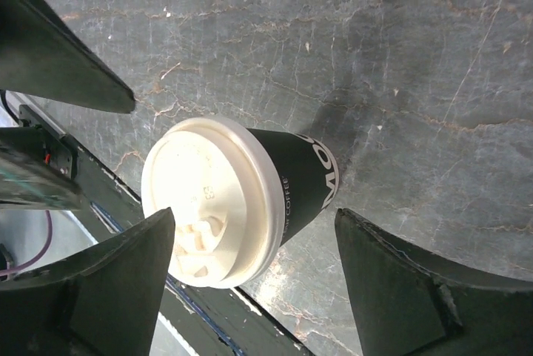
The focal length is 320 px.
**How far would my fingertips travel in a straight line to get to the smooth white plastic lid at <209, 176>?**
About 2.7cm straight-line.

